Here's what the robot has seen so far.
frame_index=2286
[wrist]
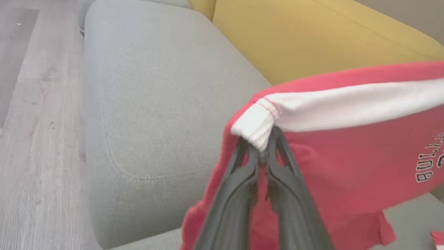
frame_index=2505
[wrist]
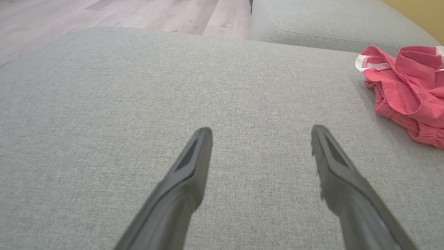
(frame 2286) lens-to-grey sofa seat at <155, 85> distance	72 centimetres
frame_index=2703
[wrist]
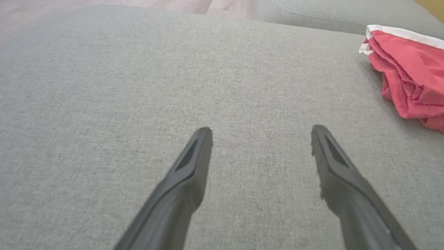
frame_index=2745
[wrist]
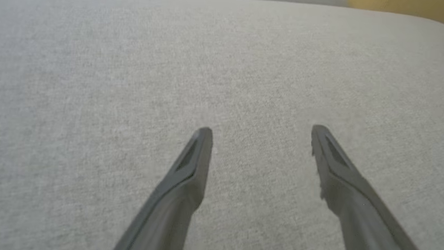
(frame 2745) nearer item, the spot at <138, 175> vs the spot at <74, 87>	The spot at <138, 175>
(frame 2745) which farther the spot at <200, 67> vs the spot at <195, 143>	The spot at <200, 67>
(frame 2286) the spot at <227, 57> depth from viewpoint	99 centimetres
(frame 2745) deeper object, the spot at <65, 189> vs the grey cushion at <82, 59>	The grey cushion at <82, 59>
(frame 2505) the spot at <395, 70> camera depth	27 centimetres
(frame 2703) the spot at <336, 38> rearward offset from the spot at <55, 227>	22 centimetres
